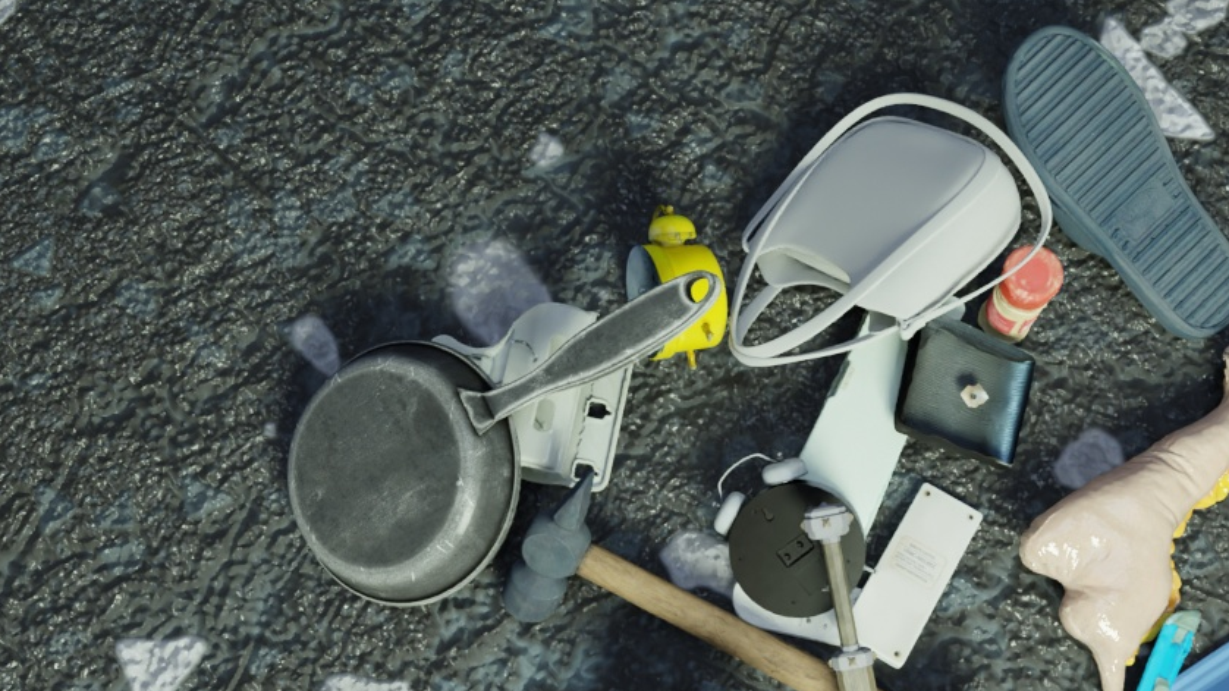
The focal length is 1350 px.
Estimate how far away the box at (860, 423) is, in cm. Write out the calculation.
Edge pixels: (895, 335), (831, 492)
True size across the view ~ 12.5 cm
Size in pixels = sqrt((895 - 831)**2 + (492 - 335)**2) = 170 px
Depth = focal length * true size / size in pixels = 1350 * 12.5 / 170 = 99.3 cm
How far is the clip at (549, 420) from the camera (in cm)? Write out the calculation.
Edge pixels: (431, 341), (606, 487)
True size across the view ~ 16.3 cm
Size in pixels = sqrt((606 - 431)**2 + (487 - 341)**2) = 228 px
Depth = focal length * true size / size in pixels = 1350 * 16.3 / 228 = 96.5 cm
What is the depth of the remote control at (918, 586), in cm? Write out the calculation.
Edge pixels: (955, 497), (870, 648)
True size across the view ~ 12.5 cm
Size in pixels = sqrt((955 - 870)**2 + (648 - 497)**2) = 173 px
Depth = focal length * true size / size in pixels = 1350 * 12.5 / 173 = 97.5 cm
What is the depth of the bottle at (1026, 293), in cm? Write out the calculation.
Edge pixels: (1046, 248), (1001, 338)
True size across the view ~ 7.3 cm
Size in pixels = sqrt((1046 - 1001)**2 + (338 - 248)**2) = 101 px
Depth = focal length * true size / size in pixels = 1350 * 7.3 / 101 = 97.6 cm
